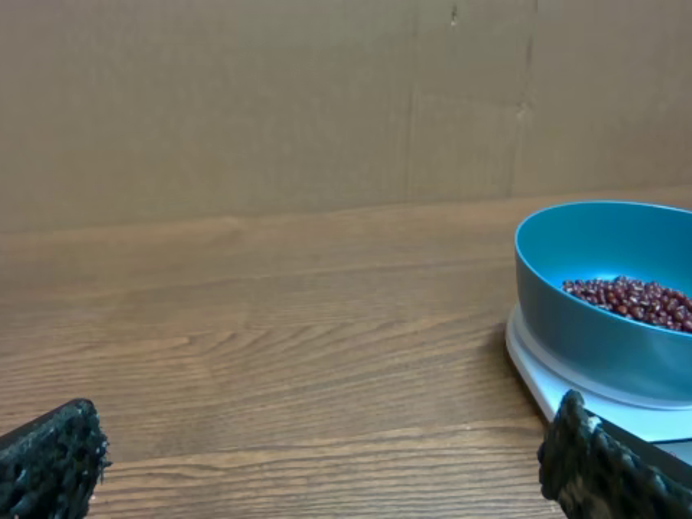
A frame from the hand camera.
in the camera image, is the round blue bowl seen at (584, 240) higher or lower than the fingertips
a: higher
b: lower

a

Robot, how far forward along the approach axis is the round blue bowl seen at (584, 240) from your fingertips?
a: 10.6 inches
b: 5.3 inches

a

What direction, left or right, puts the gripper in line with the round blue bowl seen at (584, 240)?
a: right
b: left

a

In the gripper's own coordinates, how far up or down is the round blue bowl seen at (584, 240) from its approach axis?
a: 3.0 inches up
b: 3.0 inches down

b

